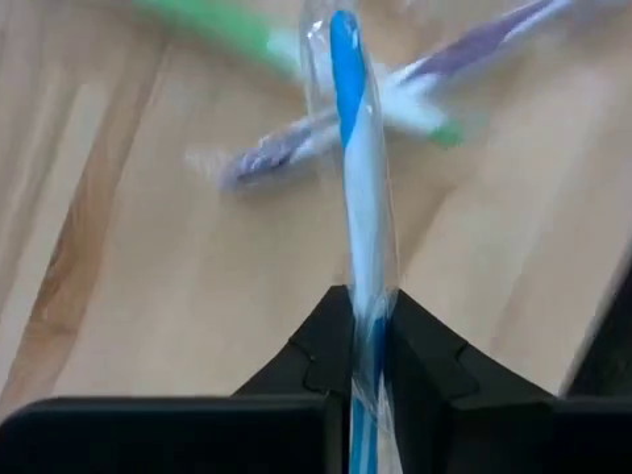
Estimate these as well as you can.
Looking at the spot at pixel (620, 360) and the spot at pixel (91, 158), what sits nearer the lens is the spot at pixel (91, 158).
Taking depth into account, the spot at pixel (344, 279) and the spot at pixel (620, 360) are 15.2 centimeters apart.
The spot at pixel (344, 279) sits 18.3 centimeters from the camera.
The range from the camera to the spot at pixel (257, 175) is 16.5 centimeters.
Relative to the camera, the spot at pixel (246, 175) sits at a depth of 16.4 centimeters.
